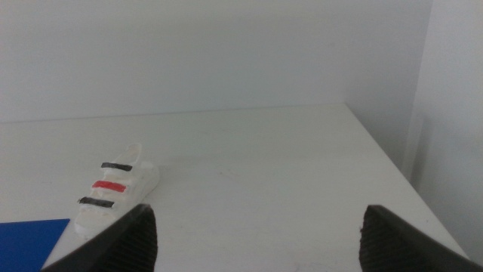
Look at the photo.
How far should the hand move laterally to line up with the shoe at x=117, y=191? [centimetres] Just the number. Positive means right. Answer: -14.5
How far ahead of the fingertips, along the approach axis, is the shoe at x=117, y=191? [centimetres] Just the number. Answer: 23.4
